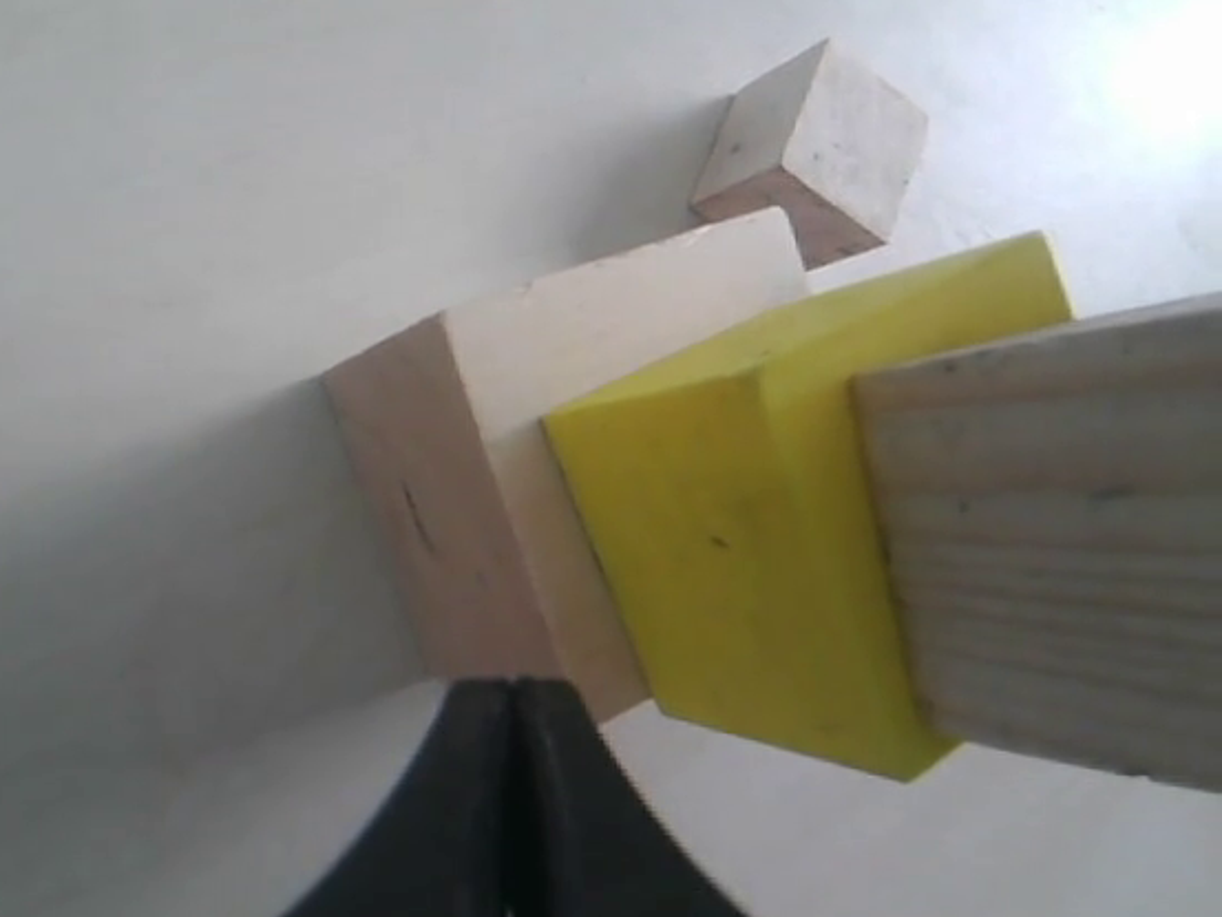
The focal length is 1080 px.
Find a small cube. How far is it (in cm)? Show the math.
Pixel: (820, 140)
Edges: (730, 112), (904, 194)
Size in pixels = √((904 − 730)² + (194 − 112)²) = 192 px
Physical size ≈ 5.3 cm
Distance = focal length × physical size / size in pixels = 1080 × 5.3 / 192 = 29.8 cm
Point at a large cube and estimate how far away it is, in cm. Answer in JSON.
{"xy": [443, 405], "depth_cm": 19.6}
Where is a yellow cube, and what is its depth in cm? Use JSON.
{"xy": [714, 467], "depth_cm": 15.0}
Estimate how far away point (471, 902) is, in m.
0.075
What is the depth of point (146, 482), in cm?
24.0
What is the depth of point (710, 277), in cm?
20.8
